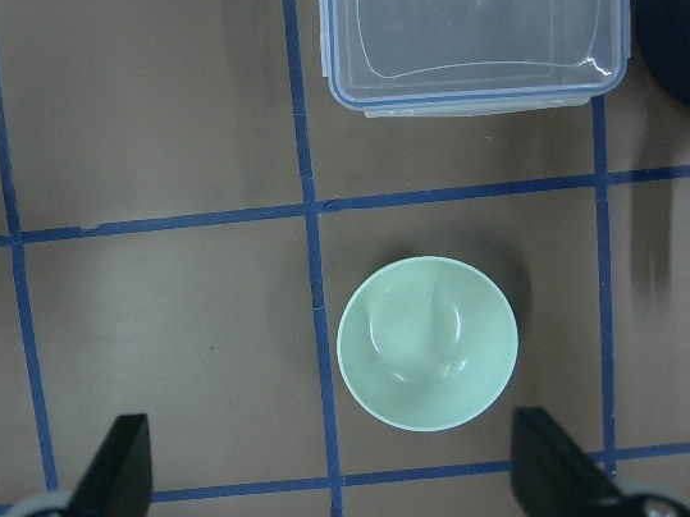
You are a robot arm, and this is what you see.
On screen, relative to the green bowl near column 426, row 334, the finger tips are lower.
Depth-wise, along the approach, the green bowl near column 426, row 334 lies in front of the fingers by 33.0 cm.
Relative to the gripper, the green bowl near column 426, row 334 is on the right.
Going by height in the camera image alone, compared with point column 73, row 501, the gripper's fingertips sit higher.
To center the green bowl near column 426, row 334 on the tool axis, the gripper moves 10.7 cm right and 8.3 cm down.
